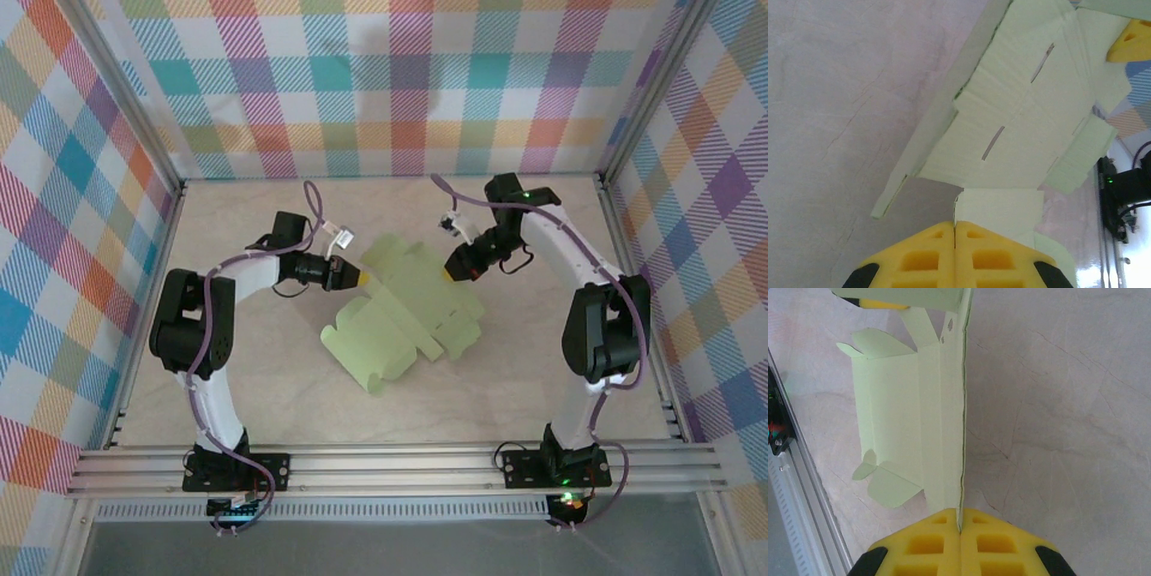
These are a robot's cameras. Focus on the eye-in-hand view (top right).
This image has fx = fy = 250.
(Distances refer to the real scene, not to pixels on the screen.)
Operator: What distance is there between point (1142, 127) and point (840, 198)?
Robot: about 83 centimeters
Operator: Please tell me the depth of point (1142, 127) as seen from the camera.
Robot: about 72 centimeters
Operator: How big is the depth gap between point (862, 130) and point (975, 180)?
Robot: about 5 centimeters
Operator: Does point (786, 119) sit beyond the 7.8 centimeters mark from the camera? Yes or no?
Robot: yes
Operator: Give the depth of point (950, 16) relative to the camera.
Robot: about 36 centimeters
Operator: What depth does the camera see point (840, 198) at?
Robot: about 16 centimeters
Operator: Estimate depth: point (903, 64).
Robot: about 26 centimeters
